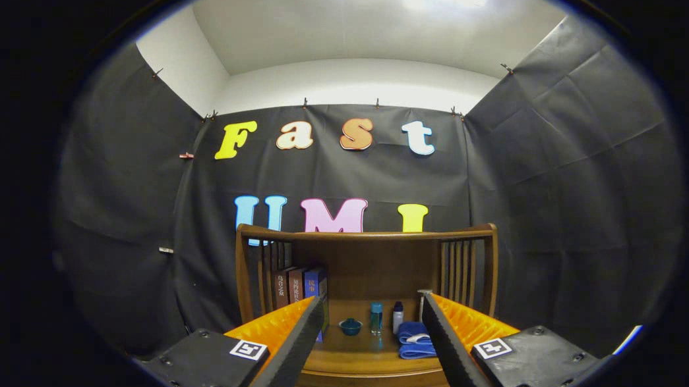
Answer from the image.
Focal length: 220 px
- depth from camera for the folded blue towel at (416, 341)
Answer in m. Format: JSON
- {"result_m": 0.414}
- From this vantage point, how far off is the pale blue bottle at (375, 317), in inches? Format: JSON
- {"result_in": 22.3}
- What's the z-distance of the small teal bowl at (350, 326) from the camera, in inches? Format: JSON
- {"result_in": 22.6}
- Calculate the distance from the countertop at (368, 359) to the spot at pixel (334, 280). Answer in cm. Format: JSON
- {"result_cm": 34.7}
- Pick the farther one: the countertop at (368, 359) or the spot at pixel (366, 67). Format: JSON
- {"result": "spot at pixel (366, 67)"}
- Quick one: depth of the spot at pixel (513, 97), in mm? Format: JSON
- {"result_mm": 805}
